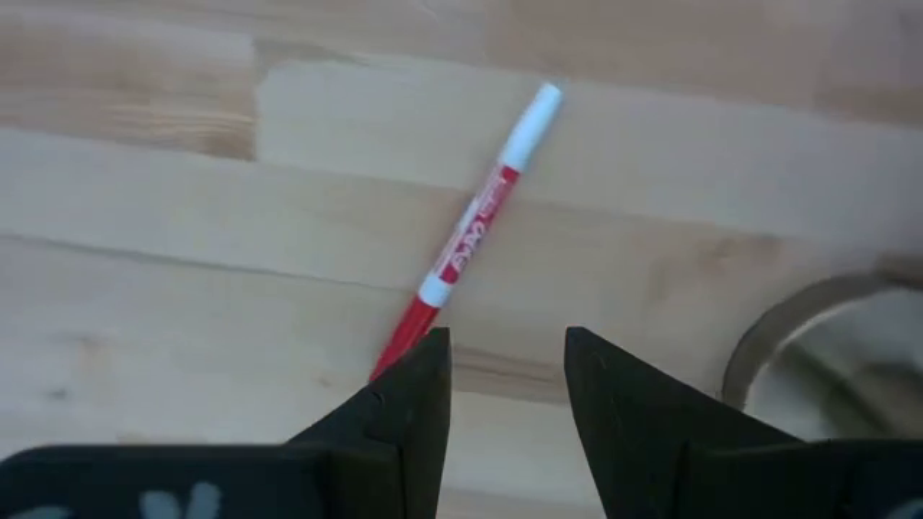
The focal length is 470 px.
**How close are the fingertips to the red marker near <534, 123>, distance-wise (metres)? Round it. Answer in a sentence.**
The separation between the fingertips and the red marker near <534, 123> measures 0.09 metres.

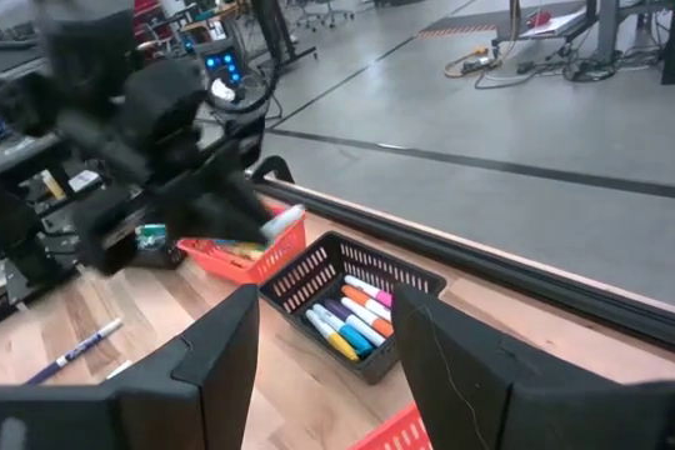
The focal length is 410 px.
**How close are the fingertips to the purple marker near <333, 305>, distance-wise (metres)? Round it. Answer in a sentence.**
The separation between the fingertips and the purple marker near <333, 305> measures 0.32 metres.

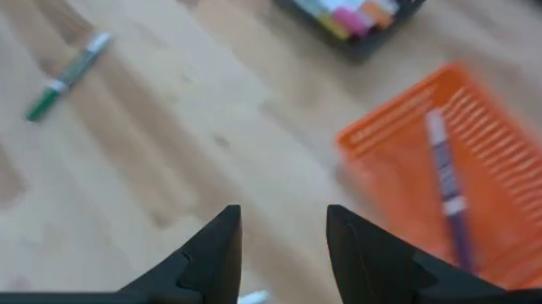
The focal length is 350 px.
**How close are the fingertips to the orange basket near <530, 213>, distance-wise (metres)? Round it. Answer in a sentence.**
The separation between the fingertips and the orange basket near <530, 213> measures 0.26 metres.

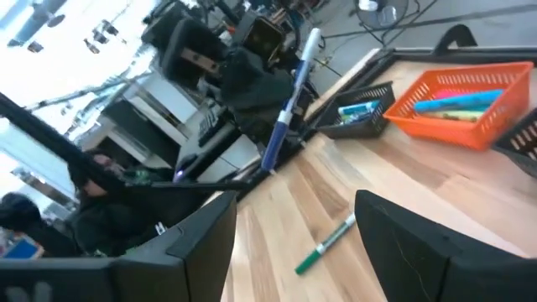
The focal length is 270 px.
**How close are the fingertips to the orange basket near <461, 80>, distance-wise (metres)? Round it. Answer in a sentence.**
The separation between the fingertips and the orange basket near <461, 80> measures 0.42 metres.

